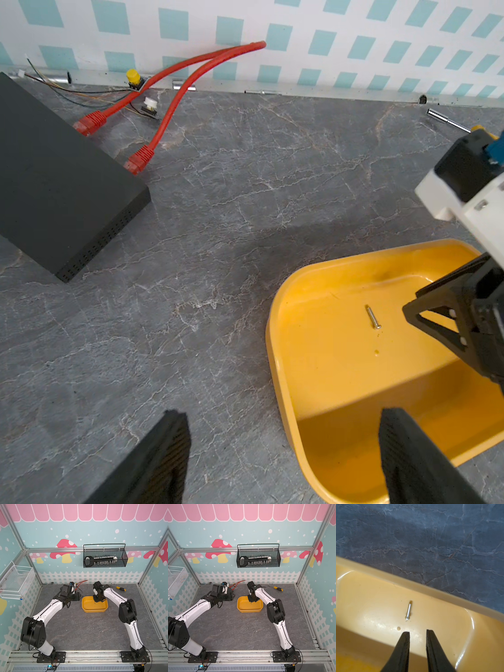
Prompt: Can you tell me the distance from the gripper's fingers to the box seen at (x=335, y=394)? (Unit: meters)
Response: 0.20 metres

